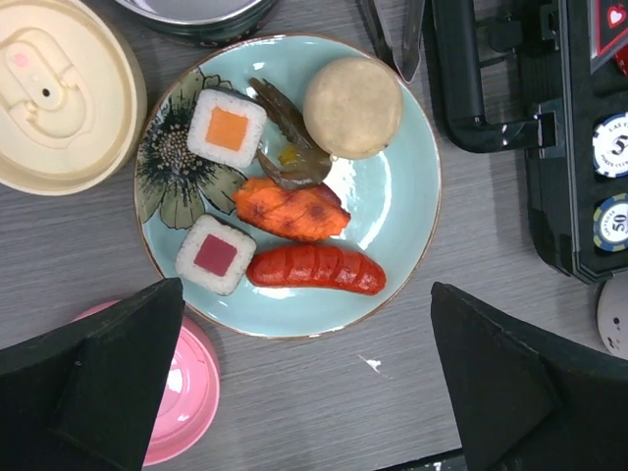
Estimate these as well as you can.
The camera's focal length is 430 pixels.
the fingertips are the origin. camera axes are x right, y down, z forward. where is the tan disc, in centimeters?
(2.5, -9.3, 9.3)
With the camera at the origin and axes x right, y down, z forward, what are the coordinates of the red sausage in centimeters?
(0.2, 1.9, 27.3)
